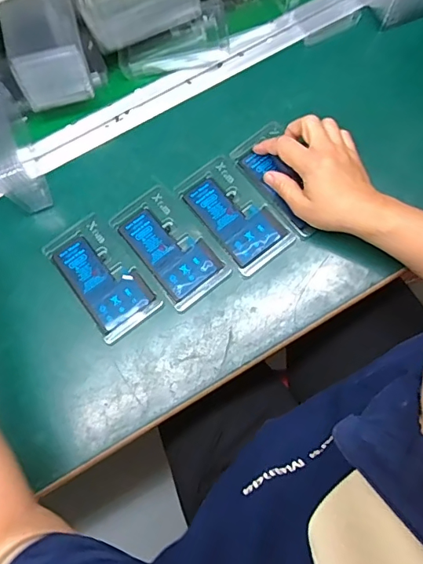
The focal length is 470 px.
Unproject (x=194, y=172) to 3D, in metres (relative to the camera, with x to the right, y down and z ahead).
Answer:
(-0.020, -0.122, 0.517)

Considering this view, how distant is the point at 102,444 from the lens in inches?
17.62

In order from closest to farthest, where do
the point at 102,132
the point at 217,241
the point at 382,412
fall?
the point at 382,412
the point at 217,241
the point at 102,132

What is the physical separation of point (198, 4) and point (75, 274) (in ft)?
1.112

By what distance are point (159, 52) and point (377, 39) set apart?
0.263 metres

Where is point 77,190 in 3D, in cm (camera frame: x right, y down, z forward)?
(-15.0, -10.3, 51.5)

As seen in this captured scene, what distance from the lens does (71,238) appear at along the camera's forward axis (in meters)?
0.493

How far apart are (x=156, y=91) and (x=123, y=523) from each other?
845mm

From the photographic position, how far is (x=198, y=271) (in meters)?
0.485

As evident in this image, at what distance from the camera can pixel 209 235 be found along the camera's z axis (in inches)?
19.56

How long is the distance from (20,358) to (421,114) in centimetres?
52.3

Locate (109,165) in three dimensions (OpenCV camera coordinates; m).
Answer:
(-0.117, -0.134, 0.529)

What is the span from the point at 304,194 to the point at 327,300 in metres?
0.111

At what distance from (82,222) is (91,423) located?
208 millimetres

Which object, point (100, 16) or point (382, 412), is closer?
point (382, 412)

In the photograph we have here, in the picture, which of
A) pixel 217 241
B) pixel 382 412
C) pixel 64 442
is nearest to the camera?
pixel 382 412

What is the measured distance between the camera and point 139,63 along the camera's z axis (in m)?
0.552

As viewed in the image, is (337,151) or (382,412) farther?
(337,151)

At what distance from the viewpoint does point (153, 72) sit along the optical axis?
0.556 metres

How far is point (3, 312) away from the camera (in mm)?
486

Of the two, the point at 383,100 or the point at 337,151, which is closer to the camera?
the point at 337,151

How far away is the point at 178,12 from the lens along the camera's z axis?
0.532 m

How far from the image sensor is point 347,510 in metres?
0.194
